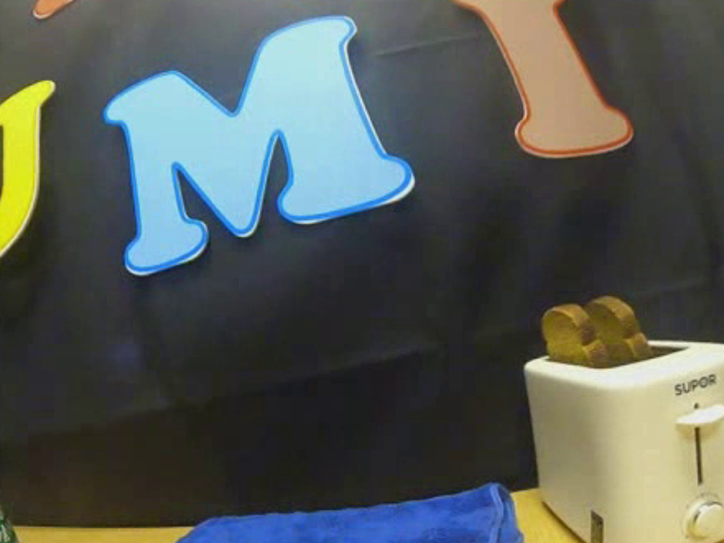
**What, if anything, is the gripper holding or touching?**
No gripper is visible, and nothing is seen being held.

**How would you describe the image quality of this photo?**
Slightly soft and grainy

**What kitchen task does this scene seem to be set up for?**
Making toast

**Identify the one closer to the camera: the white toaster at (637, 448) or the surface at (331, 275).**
the white toaster at (637, 448)

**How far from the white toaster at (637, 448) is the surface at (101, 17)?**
0.916 m

